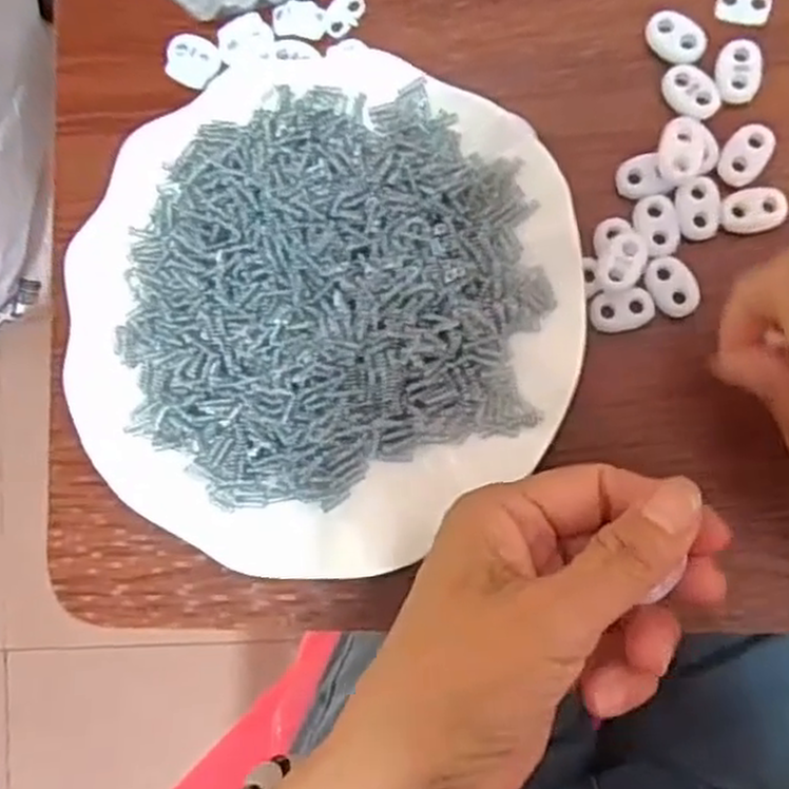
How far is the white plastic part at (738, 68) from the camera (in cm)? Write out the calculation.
Edges: (739, 39), (738, 104)
True size ~ 2.4 cm
Size in pixels = sqrt((739 - 738)**2 + (104 - 39)**2) = 65 px
Focal length ~ 820 px
Depth = focal length * true size / size in pixels = 820 * 2.4 / 65 = 30.3 cm
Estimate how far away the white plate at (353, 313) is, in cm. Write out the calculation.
Edges: (330, 49), (330, 580)
True size ~ 19.3 cm
Size in pixels = 580 - 49 = 531 px
Depth = focal length * true size / size in pixels = 820 * 19.3 / 531 = 29.8 cm
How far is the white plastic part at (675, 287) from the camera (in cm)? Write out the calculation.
Edges: (655, 258), (688, 316)
True size ~ 2.4 cm
Size in pixels = sqrt((688 - 655)**2 + (316 - 258)**2) = 67 px
Depth = focal length * true size / size in pixels = 820 * 2.4 / 67 = 29.4 cm
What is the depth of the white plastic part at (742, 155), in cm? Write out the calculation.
Edges: (765, 125), (726, 184)
True size ~ 2.5 cm
Size in pixels = sqrt((765 - 726)**2 + (184 - 125)**2) = 71 px
Depth = focal length * true size / size in pixels = 820 * 2.5 / 71 = 28.9 cm
